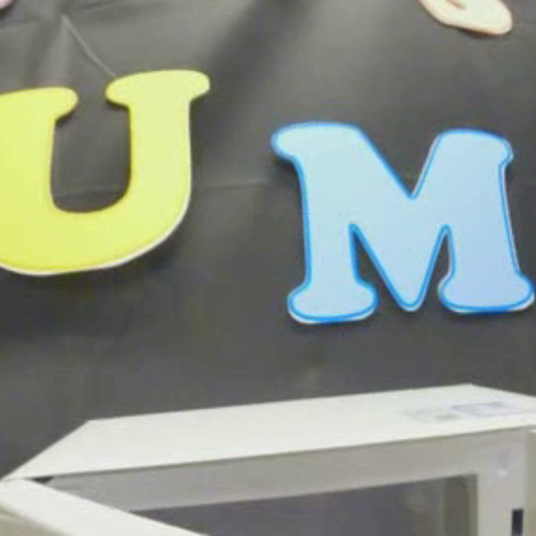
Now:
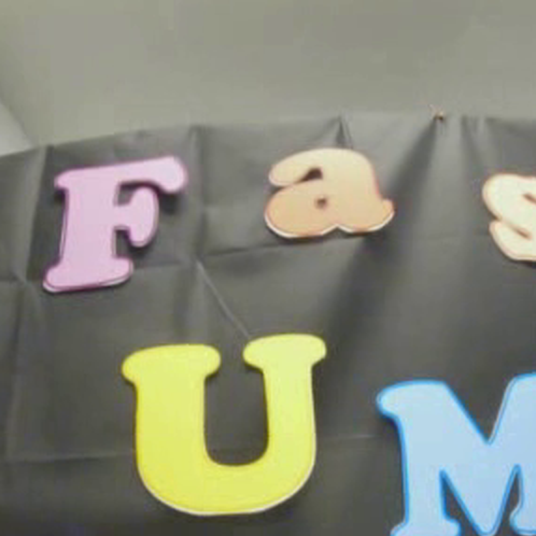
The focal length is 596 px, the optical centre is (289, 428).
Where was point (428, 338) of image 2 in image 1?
[339, 86]
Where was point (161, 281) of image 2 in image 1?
[18, 37]
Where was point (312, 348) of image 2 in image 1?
[193, 82]
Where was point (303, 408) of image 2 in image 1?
[177, 145]
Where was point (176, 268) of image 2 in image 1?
[37, 23]
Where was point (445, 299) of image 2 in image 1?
[361, 50]
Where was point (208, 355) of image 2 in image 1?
[62, 97]
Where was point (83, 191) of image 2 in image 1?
out of view
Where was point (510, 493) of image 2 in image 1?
[438, 259]
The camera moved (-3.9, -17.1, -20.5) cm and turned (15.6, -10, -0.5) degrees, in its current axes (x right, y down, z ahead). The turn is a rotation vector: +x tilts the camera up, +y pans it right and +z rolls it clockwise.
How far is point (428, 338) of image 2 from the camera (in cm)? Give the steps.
Match in image 1: (339, 86)
Lens distortion: too large to triangulate
Depth by eye ≈ 105.0 cm
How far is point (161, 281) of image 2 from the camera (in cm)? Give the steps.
Match in image 1: (18, 37)
Lens distortion: too large to triangulate
Depth by eye ≈ 109.2 cm
